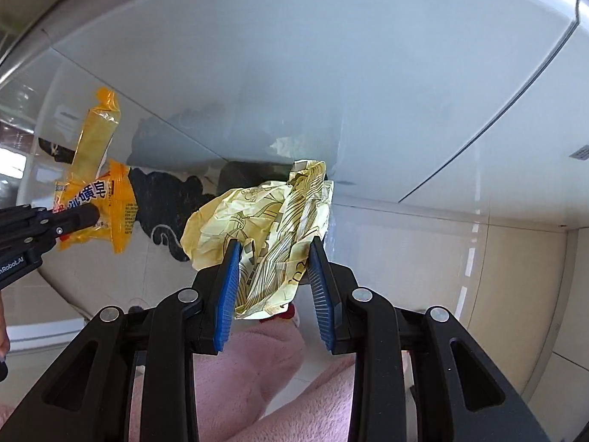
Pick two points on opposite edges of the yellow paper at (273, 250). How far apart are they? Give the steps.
Real size ≈ 5.5 cm
Endpoints: (246, 188), (293, 296)
Size in pixels = √((293 − 246)² + (296 − 188)²) = 118 px
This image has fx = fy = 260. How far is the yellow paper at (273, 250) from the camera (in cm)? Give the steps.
Distance from the camera = focal length × real size / size in pixels = 260 × 5.5 / 118 = 12.1 cm
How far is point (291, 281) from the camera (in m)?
0.112
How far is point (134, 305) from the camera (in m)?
0.930
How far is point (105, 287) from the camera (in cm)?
100.6
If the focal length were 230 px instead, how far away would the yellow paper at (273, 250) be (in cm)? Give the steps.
Distance from the camera = focal length × real size / size in pixels = 230 × 5.5 / 118 = 10.7 cm
